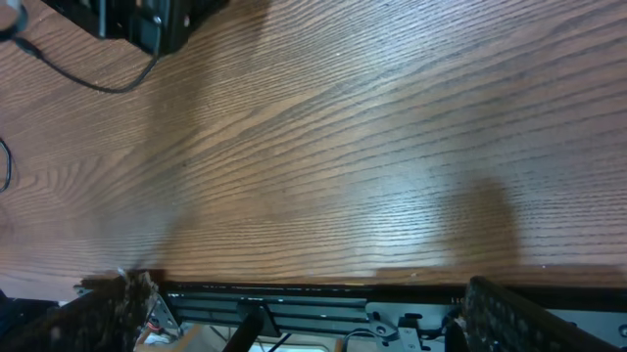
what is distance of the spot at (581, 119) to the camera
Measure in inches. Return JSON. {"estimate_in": 8.1}
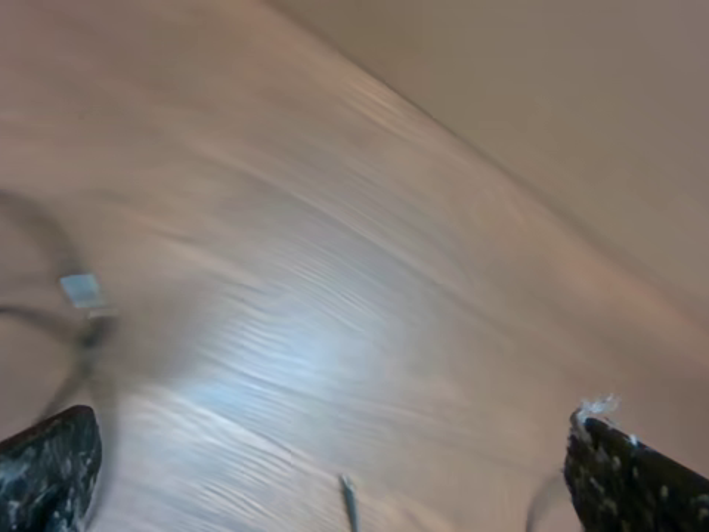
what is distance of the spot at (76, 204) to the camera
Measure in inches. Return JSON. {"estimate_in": 15.4}
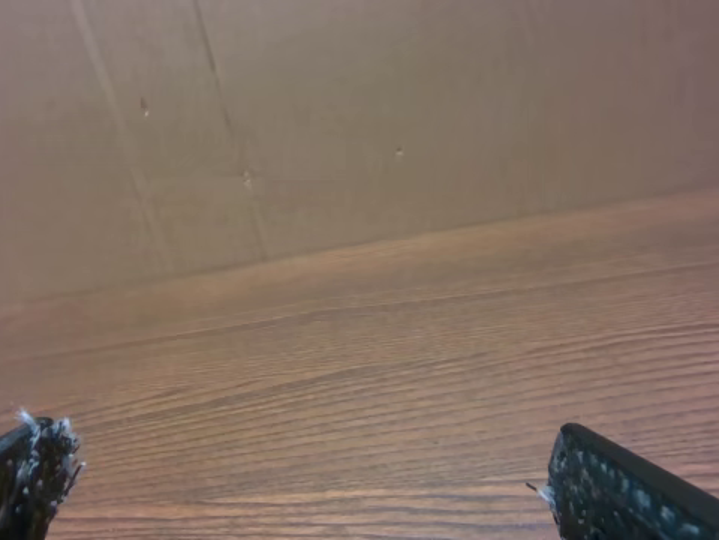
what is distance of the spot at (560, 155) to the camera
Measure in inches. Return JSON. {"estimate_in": 23.1}
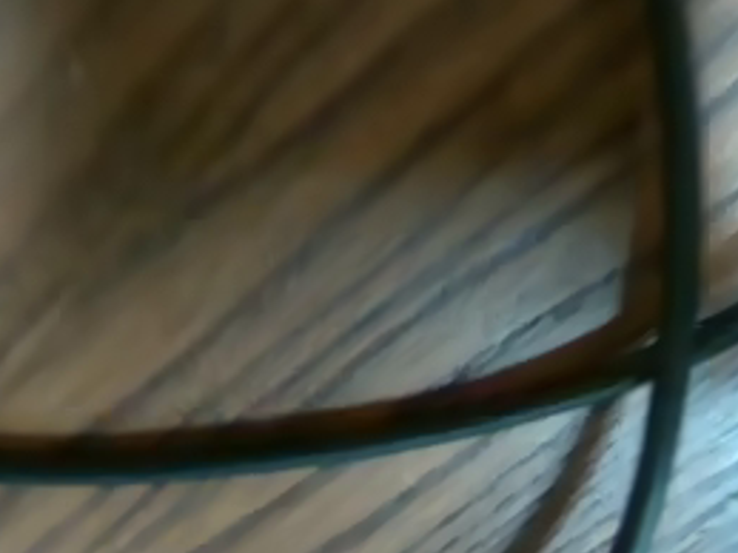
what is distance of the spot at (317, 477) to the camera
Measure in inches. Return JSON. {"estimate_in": 4.6}
